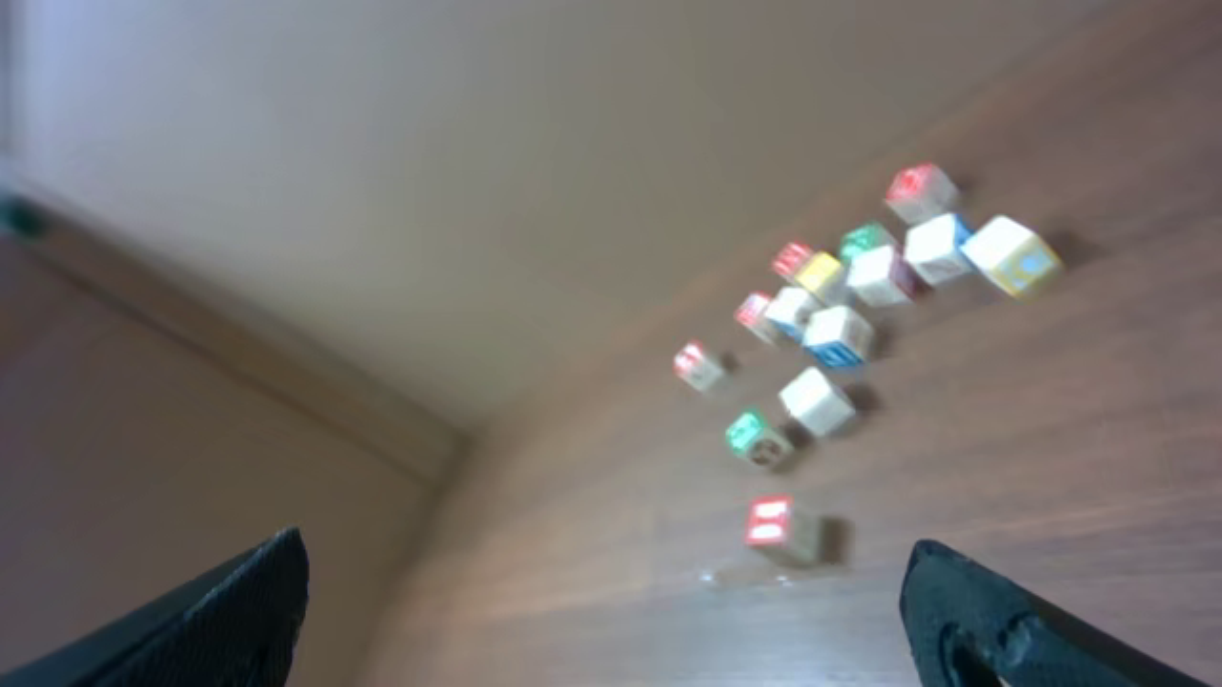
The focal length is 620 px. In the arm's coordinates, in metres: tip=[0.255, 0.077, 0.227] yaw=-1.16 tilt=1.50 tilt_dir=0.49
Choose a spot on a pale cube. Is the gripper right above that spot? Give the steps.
Pale cube: at (936, 256)
Spot straight below the gripper: below the picture
Error right in the picture ≈ 0.082 m
Error up in the picture ≈ 0.305 m
Picture right, in the arm's axes = (cos(yaw), sin(yaw)) = (cos(-1.16), sin(-1.16)) = (0.399, -0.917)
Picture up, in the arm's axes = (-sin(yaw), cos(yaw)) = (0.917, 0.399)
Move = error right × picture right + error up × picture up = 0.082 × (0.399, -0.917) + 0.305 × (0.917, 0.399) = (0.312, 0.047) m
Goal = tip + move = (0.255, 0.077) + (0.312, 0.047) = (0.567, 0.124) m
Distance to move = √(0.312² + 0.047²) = 0.316 m
Lined up (within 0.02 m)? 0.316 ≥ 0.02, so no
